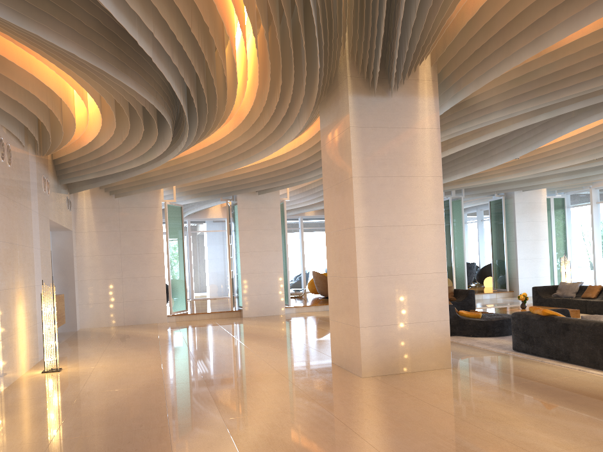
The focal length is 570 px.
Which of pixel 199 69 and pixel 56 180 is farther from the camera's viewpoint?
pixel 56 180

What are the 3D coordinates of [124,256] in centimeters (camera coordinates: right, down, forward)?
(-487, 85, 1577)

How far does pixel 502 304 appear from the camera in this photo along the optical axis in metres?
16.1

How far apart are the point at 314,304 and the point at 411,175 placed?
10.3 metres

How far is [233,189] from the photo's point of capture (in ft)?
52.5

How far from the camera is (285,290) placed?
17181mm

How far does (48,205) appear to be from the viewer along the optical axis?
11585 millimetres

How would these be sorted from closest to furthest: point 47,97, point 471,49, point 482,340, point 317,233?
point 471,49
point 47,97
point 482,340
point 317,233

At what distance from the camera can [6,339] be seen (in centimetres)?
767

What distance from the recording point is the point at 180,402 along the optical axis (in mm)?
6129

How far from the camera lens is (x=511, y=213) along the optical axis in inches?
745

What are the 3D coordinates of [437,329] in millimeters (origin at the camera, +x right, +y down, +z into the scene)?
(1765, 1335, 7248)

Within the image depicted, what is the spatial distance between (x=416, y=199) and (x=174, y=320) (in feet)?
34.4

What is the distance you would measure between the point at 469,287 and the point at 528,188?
214 inches

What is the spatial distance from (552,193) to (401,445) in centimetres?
1850

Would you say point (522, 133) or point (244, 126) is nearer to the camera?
point (244, 126)

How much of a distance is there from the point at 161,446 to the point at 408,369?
11.6ft

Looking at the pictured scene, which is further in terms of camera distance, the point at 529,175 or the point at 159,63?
the point at 529,175

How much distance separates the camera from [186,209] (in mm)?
21044

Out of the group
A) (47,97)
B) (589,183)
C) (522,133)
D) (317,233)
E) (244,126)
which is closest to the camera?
(47,97)

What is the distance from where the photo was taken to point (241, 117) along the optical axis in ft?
32.4

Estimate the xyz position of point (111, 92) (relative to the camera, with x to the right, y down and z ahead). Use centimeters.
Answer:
(-245, -172, 753)

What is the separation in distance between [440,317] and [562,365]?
5.31 feet
